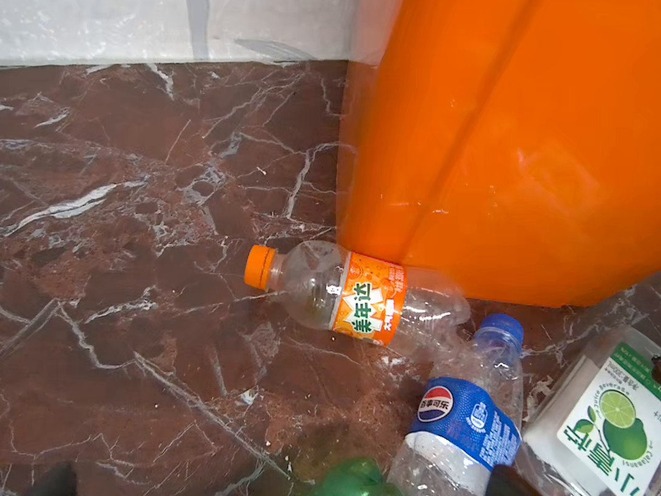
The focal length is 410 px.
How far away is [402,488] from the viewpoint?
24.6 centimetres

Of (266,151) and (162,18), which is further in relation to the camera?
(162,18)

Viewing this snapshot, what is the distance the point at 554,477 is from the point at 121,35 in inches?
22.08

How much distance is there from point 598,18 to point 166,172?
335 mm

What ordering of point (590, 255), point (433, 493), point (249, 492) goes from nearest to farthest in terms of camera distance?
point (433, 493) → point (249, 492) → point (590, 255)

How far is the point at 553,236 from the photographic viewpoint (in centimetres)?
28.3

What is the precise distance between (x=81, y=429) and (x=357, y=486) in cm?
18.9

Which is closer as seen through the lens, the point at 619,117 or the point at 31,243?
the point at 619,117

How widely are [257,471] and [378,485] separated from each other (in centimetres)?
8.6

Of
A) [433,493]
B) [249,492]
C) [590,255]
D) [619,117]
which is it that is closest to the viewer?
[619,117]

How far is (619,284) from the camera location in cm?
33.8

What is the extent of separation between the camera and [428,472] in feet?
0.805

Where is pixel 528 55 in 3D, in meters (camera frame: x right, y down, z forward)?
(0.077, -0.071, 0.176)

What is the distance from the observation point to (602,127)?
0.206 meters

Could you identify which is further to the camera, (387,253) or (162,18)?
(162,18)

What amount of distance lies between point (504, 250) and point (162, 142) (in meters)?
0.320

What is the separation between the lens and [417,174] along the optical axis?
0.242 meters

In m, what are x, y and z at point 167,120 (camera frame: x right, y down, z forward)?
(-0.172, -0.124, 0.414)

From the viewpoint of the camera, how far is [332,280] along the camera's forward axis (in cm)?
28.6

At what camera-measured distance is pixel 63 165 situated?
36.6 centimetres

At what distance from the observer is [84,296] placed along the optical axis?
0.307 m

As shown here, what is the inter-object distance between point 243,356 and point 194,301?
0.194 ft

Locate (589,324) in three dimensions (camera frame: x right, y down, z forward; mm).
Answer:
(210, 60, 370)
